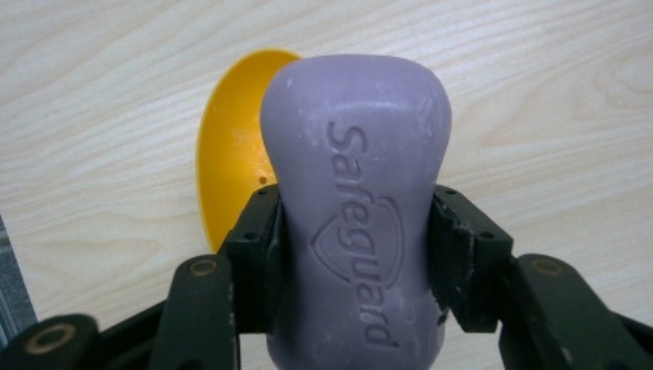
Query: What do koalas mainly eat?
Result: Eucalyptus leaves
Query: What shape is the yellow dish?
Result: The yellow dish looks oval, with a rounded edge.
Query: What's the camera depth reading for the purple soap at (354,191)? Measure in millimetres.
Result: 75 mm or so.
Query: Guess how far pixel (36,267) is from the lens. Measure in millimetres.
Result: Around 195 mm.
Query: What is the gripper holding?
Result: A purple bar of soap
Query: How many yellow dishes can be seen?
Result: There is one yellow dish.
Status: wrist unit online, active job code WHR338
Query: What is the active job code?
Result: The active job code is WHR338.
